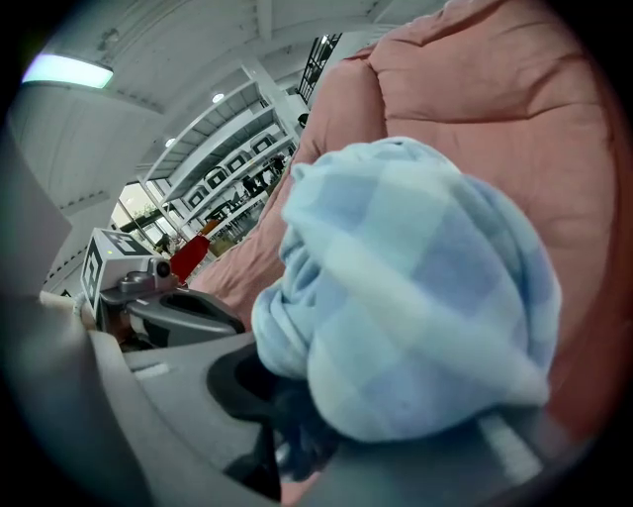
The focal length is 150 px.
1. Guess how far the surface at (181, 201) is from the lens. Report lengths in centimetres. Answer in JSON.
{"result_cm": 194}
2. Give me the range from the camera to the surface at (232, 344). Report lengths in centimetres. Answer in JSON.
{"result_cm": 7}
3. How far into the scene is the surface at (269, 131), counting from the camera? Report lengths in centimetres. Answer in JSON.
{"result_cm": 179}
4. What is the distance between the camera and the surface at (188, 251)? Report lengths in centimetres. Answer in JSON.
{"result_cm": 148}
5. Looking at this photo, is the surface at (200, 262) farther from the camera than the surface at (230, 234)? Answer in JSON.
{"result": false}
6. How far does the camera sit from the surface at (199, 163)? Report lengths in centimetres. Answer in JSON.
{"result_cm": 142}
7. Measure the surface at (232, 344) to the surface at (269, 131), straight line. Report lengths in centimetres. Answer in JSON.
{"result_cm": 262}
